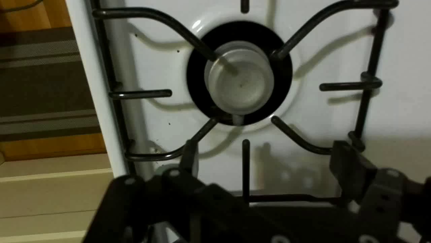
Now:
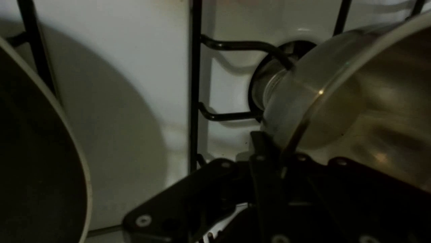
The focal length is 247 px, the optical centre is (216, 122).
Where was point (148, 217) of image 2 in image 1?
on the gripper
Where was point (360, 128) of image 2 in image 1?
out of view
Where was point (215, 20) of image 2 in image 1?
out of view
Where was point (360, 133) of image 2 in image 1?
out of view
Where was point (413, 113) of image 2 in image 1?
out of view
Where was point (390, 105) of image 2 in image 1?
out of view
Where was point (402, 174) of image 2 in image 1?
out of view
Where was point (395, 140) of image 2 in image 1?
out of view
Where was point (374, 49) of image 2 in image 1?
out of view
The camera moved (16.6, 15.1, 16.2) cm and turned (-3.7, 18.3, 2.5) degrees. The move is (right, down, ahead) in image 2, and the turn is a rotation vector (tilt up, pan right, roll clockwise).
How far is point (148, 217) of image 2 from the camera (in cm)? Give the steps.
Match in image 1: it moves with the camera, so can't triangulate
Estimated depth ≈ 8.6 cm
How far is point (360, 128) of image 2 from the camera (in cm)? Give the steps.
Match in image 1: out of view, so can't triangulate
Estimated depth ≈ 21.0 cm
